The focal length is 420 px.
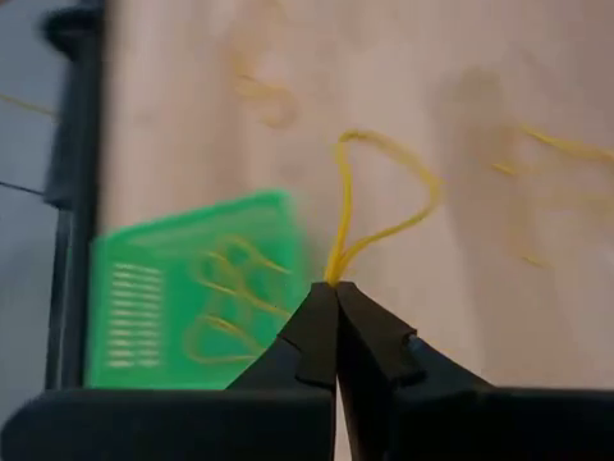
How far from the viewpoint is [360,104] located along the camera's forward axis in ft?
0.994

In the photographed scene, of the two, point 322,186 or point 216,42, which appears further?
point 216,42

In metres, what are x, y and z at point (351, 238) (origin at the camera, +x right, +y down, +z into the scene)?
(0.030, 0.006, 0.280)

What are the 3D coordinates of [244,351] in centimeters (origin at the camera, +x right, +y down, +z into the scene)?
(-4.4, 8.5, 28.9)

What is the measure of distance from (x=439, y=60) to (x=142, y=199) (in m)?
0.265

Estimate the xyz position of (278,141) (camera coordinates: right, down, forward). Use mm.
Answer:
(-23, -69, 323)

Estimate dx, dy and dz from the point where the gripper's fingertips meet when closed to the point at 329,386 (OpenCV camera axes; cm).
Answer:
(-0.5, 0.1, -5.3)

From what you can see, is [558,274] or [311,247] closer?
[558,274]

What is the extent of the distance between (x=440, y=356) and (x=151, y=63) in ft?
1.390

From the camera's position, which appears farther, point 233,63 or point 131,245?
point 233,63

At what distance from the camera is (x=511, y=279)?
0.777 feet

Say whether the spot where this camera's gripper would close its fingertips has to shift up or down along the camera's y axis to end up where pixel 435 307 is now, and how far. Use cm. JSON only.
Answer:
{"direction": "down", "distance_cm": 2.6}

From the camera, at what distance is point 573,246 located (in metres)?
0.229

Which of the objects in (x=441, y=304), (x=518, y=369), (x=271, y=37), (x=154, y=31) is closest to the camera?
(x=518, y=369)

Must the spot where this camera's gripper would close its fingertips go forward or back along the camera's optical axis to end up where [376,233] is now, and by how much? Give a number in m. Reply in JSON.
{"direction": "forward", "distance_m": 0.165}

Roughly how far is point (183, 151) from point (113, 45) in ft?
0.588

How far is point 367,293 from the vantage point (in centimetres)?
26.7

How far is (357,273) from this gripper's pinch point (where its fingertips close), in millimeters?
165

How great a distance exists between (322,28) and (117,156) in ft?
0.730

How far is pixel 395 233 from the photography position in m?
0.269

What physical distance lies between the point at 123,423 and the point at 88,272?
14.42 inches

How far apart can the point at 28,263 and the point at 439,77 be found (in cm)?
188.5

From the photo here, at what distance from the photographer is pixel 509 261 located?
0.785ft

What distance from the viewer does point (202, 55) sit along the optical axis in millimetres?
380

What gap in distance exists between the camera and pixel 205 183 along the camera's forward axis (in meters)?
0.342

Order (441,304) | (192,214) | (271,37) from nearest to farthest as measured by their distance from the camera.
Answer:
(441,304) < (192,214) < (271,37)

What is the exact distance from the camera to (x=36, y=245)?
5.550ft
